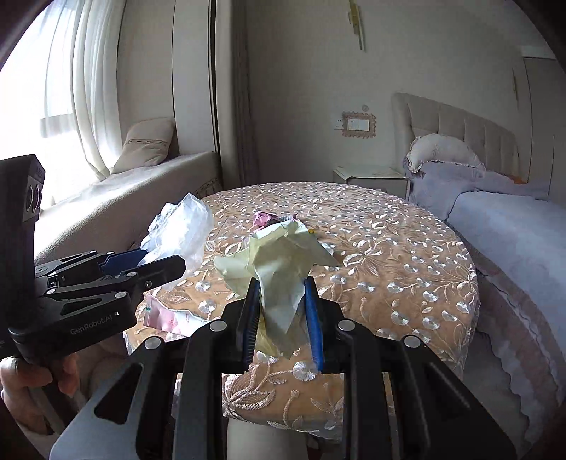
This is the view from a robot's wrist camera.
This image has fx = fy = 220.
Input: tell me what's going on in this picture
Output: a black gripper is held out over a table with a flowery cover and some crumpled wrappers, in a bedroom with a bed and a bright window.
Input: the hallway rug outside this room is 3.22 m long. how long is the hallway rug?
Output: 3.22 m
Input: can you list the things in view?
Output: there's a bed, a table with a floral cloth, some crumpled wrappers, curtains, a cushion, a small bedside cabinet and a black gripper.
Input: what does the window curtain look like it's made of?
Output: thin, sheer fabric
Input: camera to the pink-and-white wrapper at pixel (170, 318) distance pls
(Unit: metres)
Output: 0.232 metres
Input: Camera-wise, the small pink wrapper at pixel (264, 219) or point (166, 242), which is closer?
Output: point (166, 242)
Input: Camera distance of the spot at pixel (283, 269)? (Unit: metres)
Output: 0.109 metres
